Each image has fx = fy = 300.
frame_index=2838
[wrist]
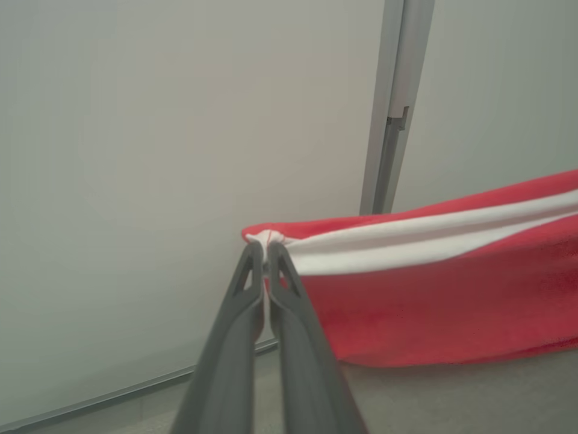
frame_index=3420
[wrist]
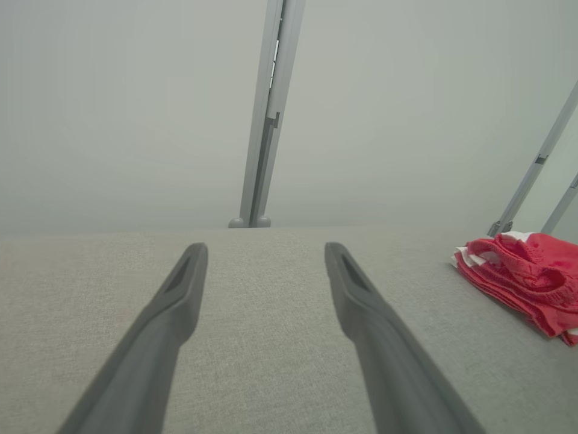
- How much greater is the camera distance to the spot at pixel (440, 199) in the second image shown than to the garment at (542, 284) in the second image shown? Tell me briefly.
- By about 62.0 centimeters.
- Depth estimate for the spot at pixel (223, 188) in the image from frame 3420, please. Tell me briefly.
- Close to 66.9 centimeters.
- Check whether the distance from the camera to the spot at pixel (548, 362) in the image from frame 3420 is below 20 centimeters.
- No
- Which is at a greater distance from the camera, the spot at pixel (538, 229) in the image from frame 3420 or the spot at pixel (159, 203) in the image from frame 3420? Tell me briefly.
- I'd go with the spot at pixel (538, 229) in the image from frame 3420.
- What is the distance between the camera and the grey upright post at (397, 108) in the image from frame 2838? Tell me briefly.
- Close to 39.1 centimeters.
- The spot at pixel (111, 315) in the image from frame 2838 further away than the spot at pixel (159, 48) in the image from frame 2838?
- Yes
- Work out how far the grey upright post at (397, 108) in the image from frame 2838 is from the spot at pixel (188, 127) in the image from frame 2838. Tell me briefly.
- My estimate is 26.5 centimeters.
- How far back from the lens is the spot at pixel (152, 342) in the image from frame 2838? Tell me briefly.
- It's roughly 44.3 centimeters from the lens.
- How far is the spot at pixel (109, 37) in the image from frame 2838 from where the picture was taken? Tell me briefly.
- Roughly 23.7 centimeters.
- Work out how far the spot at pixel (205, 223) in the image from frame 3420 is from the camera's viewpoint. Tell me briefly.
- Maybe 69.4 centimeters.
